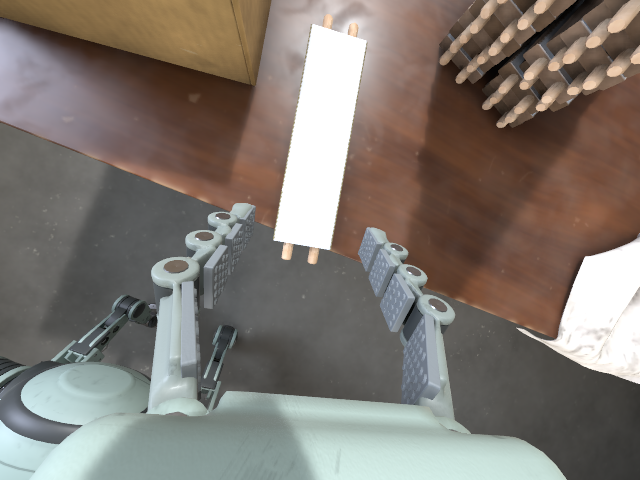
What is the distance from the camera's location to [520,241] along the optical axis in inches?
9.14

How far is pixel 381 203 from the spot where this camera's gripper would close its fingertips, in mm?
93

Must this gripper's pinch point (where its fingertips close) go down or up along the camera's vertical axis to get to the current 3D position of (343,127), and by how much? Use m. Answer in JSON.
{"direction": "up", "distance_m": 0.093}

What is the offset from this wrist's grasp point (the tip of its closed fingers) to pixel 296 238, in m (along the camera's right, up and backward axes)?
(-0.013, 0.002, -0.039)

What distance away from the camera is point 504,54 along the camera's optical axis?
0.187m

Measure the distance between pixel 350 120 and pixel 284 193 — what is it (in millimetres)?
82

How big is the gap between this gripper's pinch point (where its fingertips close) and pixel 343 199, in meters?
0.072

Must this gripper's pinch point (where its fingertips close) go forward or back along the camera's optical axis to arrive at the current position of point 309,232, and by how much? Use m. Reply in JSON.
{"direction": "forward", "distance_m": 0.040}

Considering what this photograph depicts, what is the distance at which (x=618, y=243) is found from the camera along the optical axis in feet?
0.819

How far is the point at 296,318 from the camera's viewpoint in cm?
98.7

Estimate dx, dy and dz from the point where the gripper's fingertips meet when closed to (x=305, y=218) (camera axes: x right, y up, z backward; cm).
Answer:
(-0.5, 1.8, -4.0)

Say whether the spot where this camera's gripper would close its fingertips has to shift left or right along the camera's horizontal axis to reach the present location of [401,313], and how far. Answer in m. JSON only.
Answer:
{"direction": "right", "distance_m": 0.043}

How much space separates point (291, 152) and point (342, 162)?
0.042 m

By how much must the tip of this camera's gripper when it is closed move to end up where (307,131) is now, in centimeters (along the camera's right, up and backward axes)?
(-0.4, 8.8, -3.8)

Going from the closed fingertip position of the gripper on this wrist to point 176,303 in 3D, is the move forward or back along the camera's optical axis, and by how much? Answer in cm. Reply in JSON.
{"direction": "back", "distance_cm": 7.9}

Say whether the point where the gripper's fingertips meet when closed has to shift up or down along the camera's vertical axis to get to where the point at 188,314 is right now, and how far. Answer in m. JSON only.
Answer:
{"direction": "down", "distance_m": 0.021}

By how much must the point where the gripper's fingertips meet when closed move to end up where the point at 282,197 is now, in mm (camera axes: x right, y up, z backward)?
(-24, 34, -36)

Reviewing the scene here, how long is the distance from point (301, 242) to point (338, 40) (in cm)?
16.6

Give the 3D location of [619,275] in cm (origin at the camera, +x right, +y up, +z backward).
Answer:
(28.8, -3.4, -22.4)

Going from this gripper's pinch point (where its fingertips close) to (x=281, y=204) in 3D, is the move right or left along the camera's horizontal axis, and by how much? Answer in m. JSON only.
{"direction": "left", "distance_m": 0.024}
